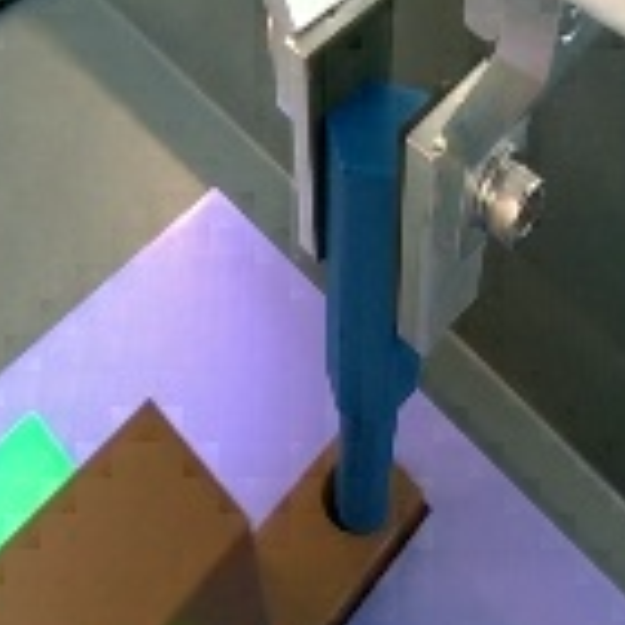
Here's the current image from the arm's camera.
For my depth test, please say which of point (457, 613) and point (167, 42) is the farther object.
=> point (167, 42)
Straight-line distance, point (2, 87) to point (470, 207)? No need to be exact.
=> around 0.36 m
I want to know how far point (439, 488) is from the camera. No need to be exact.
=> around 0.21 m
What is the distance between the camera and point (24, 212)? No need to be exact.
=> around 0.36 m
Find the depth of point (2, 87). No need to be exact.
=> around 0.41 m
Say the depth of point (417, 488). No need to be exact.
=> around 0.21 m
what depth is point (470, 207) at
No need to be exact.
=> around 0.12 m
